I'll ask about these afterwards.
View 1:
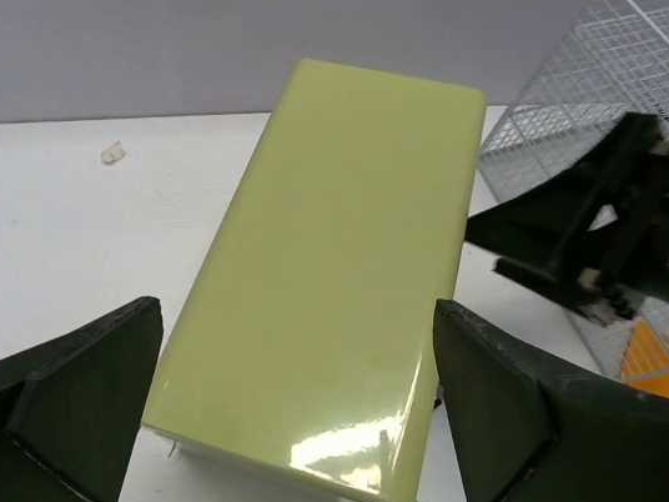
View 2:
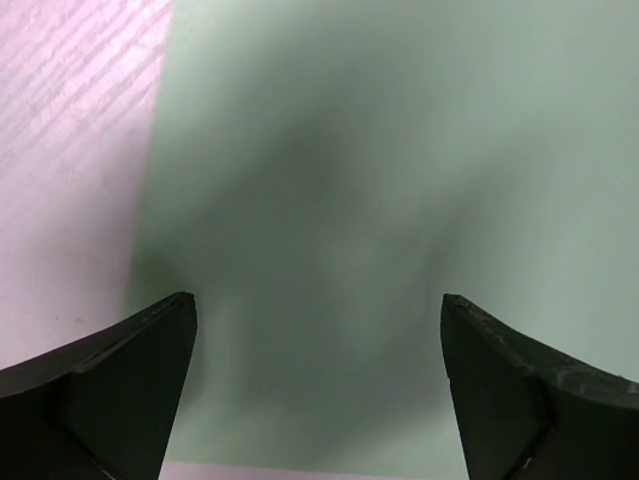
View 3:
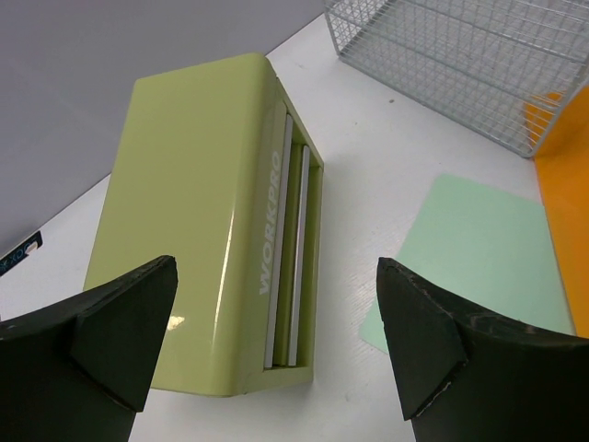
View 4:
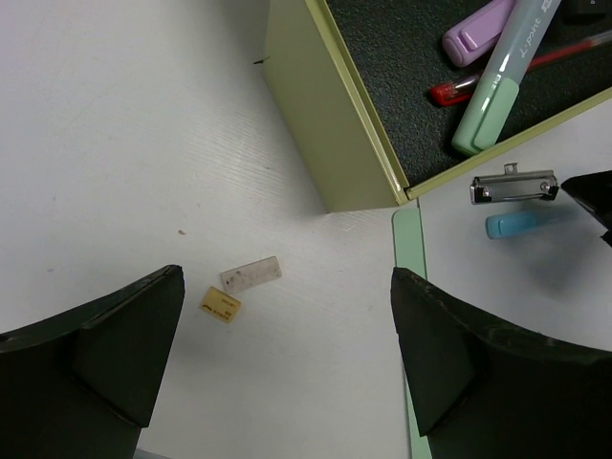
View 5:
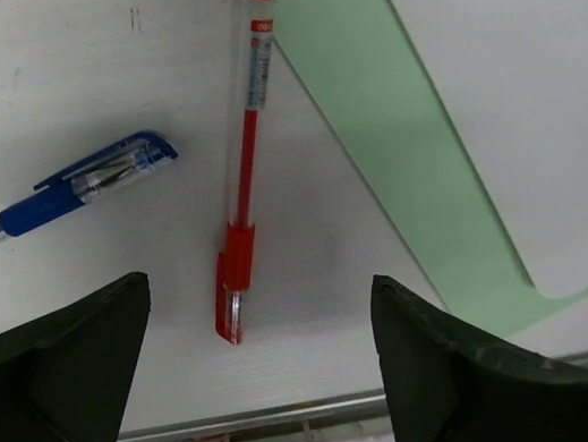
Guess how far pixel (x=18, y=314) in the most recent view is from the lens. 178mm
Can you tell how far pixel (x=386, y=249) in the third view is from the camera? 423mm
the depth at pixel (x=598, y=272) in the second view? 178mm
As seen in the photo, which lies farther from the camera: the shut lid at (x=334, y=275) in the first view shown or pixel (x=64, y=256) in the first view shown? Pixel (x=64, y=256) in the first view shown
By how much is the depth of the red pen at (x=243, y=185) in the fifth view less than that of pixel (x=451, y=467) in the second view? 47mm
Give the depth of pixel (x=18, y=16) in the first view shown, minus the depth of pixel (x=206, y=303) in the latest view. 238mm
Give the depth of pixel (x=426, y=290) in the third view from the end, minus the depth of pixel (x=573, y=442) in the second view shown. 39mm
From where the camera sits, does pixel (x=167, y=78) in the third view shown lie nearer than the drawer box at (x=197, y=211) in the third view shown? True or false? False
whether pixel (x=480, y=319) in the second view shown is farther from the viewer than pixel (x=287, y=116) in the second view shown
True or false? False
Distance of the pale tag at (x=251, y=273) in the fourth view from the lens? 351mm
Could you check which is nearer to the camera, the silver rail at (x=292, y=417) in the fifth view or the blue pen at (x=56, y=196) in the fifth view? The blue pen
